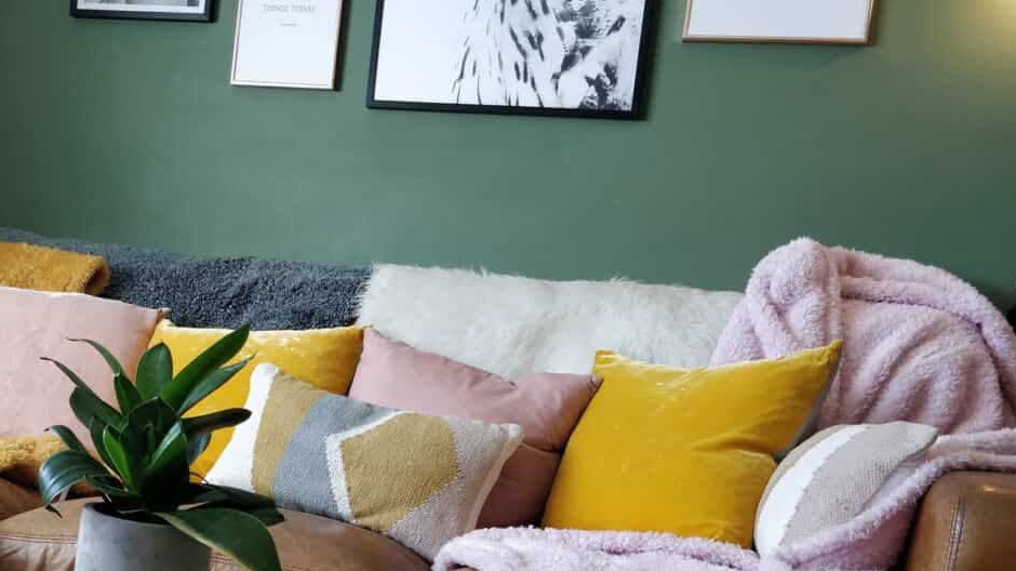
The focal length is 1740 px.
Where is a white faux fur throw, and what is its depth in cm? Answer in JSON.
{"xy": [542, 318], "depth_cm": 297.4}
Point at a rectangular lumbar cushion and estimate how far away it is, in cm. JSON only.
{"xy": [364, 460], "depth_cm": 259.0}
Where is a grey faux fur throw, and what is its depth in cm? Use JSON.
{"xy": [209, 283], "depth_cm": 315.6}
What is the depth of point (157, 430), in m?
1.68
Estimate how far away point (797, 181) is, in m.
3.14
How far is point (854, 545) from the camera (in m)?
2.30
